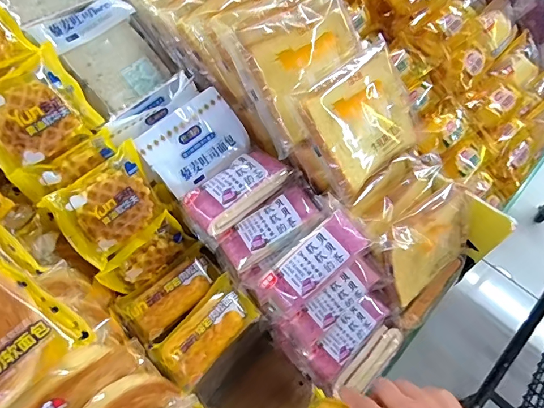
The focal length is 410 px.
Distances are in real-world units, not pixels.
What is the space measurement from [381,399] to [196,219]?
0.874 ft

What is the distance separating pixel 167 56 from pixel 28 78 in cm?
16.3

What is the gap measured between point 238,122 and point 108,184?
0.162 metres

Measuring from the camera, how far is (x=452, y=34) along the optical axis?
55.7 centimetres

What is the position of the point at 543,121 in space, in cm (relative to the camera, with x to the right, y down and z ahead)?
(42.8, -12.9, 64.7)

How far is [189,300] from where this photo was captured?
481mm

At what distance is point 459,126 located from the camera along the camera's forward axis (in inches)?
21.50

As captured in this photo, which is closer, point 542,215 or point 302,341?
point 302,341

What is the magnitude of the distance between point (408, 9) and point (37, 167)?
0.503m

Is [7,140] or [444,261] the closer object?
[7,140]

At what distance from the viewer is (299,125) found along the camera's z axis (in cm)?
44.7

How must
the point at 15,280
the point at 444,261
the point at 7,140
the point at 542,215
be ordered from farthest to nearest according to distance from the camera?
the point at 542,215 → the point at 444,261 → the point at 7,140 → the point at 15,280

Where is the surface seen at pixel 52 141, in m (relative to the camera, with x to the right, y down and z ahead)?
(-0.227, -0.065, 0.425)

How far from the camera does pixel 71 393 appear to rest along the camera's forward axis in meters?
0.356

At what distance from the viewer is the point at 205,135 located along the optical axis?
18.95 inches

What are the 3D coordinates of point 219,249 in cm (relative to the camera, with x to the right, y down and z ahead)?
(-6.2, 5.4, 48.4)

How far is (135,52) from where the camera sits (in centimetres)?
50.3

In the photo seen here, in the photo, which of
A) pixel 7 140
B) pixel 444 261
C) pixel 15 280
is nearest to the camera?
pixel 15 280

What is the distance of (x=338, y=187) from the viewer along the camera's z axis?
47.1cm

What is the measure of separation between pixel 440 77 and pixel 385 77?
0.146m

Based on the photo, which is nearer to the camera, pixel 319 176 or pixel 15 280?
pixel 15 280

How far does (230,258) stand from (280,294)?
7.3 centimetres

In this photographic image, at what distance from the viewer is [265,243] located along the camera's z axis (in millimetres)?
462
